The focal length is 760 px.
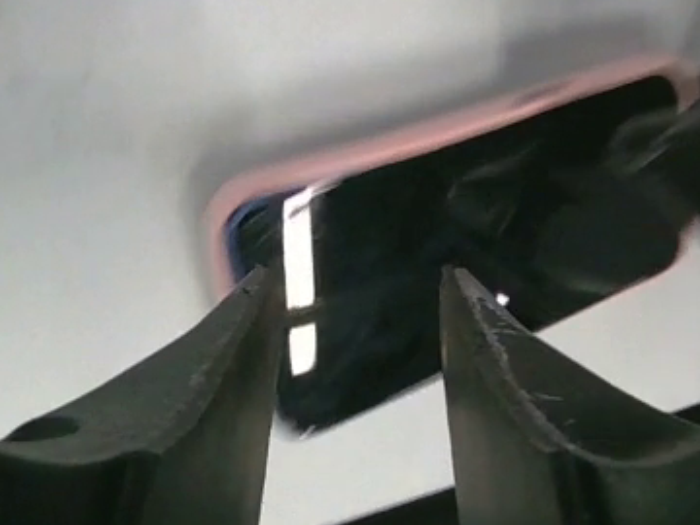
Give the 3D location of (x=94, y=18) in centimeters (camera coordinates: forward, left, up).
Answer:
(16.0, 5.5, 5.3)

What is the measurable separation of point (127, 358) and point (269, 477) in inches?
2.39

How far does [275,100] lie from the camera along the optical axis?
0.183 metres

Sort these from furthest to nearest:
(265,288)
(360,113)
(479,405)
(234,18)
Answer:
(360,113)
(234,18)
(265,288)
(479,405)

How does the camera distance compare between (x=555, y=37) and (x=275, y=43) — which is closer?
(x=275, y=43)

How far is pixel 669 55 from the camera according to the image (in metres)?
0.221

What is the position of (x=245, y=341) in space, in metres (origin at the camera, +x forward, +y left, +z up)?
(0.108, 0.015, -0.011)

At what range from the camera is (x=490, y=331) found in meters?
0.110

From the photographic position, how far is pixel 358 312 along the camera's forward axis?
8.14 inches

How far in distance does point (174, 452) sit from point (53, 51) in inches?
4.73

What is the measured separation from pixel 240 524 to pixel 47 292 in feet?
0.326

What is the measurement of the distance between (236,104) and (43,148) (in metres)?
0.044

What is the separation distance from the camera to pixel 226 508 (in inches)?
3.72

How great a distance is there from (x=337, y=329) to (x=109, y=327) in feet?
0.191

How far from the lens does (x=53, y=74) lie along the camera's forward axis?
162 millimetres

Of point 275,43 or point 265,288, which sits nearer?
point 265,288

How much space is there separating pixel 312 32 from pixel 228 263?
0.060m

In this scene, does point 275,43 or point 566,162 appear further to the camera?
point 566,162

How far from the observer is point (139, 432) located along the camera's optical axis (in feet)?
0.246

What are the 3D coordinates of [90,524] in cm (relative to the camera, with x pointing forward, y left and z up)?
(5.2, 1.7, -1.7)

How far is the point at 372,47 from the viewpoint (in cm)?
18.7

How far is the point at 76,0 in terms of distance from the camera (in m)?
0.158

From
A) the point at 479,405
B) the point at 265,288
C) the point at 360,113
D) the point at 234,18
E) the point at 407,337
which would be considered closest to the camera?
the point at 479,405
